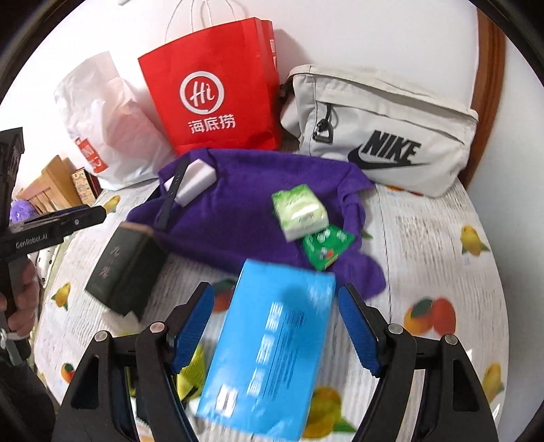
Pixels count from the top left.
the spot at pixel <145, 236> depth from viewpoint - 23.1 centimetres
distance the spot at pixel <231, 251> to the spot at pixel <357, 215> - 17.0 centimetres
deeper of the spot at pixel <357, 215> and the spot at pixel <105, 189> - the spot at pixel <105, 189>
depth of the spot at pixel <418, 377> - 14.6 centimetres
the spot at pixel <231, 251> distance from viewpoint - 27.0 centimetres
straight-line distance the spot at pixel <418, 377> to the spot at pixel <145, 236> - 36.8 centimetres
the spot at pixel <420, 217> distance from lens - 27.6 centimetres
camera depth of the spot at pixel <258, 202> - 31.8 centimetres
